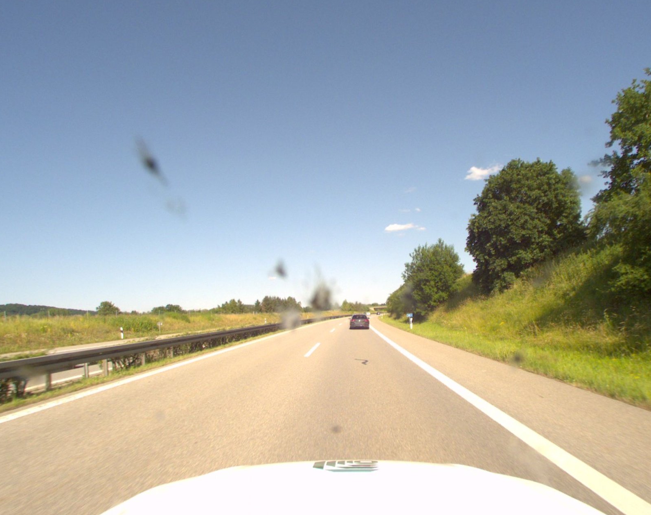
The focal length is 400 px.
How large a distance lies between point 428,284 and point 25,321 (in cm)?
3915

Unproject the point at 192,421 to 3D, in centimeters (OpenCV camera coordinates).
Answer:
(-189, 230, 545)

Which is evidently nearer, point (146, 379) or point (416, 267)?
point (146, 379)

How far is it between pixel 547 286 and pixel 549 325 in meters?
5.82

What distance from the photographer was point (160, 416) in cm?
577

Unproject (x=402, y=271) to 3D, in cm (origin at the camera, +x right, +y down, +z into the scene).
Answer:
(958, 187, 4891)

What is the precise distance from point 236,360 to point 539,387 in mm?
8932

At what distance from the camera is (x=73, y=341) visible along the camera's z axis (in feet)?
106

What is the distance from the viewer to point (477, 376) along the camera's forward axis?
28.4 feet

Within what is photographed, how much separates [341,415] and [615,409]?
160 inches

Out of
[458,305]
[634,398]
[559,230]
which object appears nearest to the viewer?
[634,398]

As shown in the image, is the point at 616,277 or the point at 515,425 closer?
the point at 515,425

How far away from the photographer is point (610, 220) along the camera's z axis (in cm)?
1340

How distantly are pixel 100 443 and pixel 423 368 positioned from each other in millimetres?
7599

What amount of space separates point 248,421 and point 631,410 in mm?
5628

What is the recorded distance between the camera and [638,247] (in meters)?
13.2

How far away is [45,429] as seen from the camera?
5.19 m

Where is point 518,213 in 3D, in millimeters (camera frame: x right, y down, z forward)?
(13784, -2982, 28449)

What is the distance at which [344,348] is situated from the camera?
16.2 m

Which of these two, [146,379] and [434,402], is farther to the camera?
[146,379]

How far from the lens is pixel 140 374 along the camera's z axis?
33.3 ft

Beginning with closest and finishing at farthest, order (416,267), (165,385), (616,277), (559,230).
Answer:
(165,385)
(616,277)
(559,230)
(416,267)

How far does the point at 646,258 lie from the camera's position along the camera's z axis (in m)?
13.2
